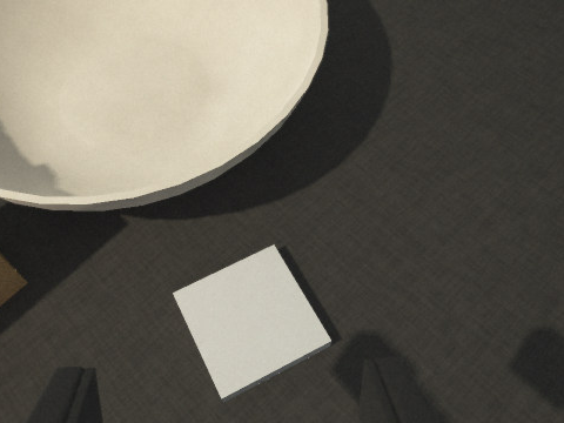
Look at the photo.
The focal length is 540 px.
Q: Measure the point at (x=400, y=203) to the tile near (x=250, y=322), straight line.
A: 8 centimeters
Q: Estimate depth: the tile near (x=250, y=322).
A: 20 centimeters
Q: Looking at this photo, what's the depth of the bowl near (x=99, y=92)?
A: 27 centimeters
Q: Give the depth of the point at (x=148, y=139) relative to the camera.
A: 25 centimeters
